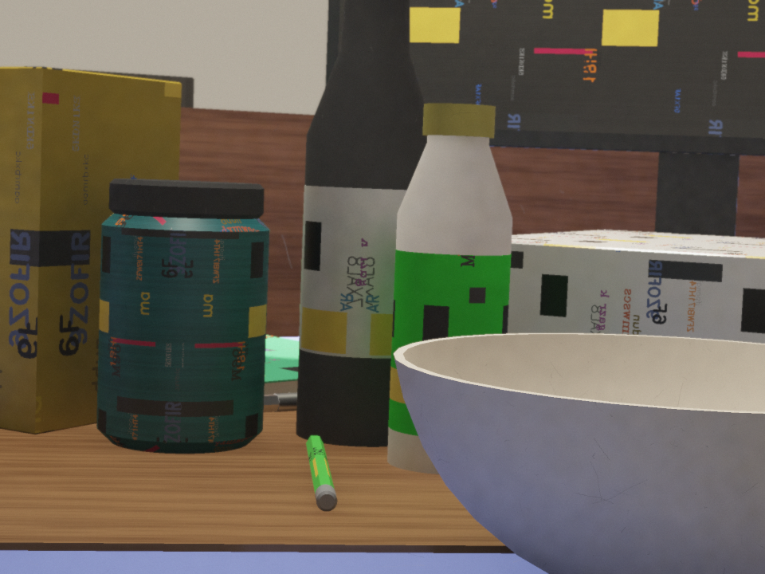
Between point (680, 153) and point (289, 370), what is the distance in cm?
35.7

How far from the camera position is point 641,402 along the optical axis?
1.772 ft

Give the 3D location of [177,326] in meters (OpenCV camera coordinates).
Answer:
(-0.086, 0.016, 0.611)

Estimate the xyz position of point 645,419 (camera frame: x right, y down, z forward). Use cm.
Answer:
(6.7, 3.4, 37.5)

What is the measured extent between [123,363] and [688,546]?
0.299 m

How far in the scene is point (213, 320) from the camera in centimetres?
61.4

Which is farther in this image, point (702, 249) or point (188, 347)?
point (702, 249)

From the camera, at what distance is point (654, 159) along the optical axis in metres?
1.421

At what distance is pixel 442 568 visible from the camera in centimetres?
46.7

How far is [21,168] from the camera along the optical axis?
2.122 feet

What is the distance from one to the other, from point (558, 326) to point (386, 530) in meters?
0.221

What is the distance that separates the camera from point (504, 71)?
3.420 ft

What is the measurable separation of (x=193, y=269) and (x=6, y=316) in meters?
0.103

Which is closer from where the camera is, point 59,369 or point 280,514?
point 280,514

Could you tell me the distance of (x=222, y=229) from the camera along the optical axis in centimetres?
61.4

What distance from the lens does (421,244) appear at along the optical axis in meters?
0.597

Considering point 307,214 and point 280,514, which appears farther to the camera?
point 307,214

